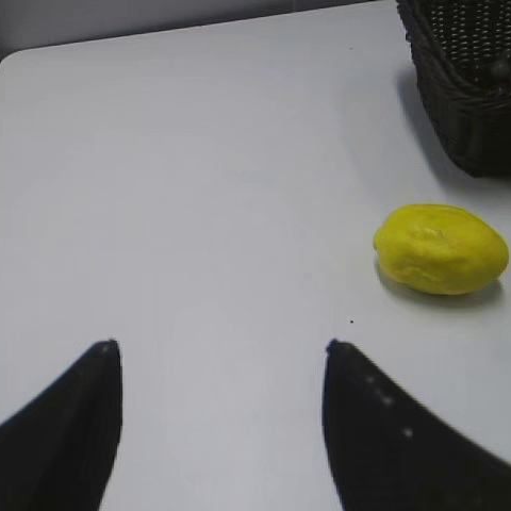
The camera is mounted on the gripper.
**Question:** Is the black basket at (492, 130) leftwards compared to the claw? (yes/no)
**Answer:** No.

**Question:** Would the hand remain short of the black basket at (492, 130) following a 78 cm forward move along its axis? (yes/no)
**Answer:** No.

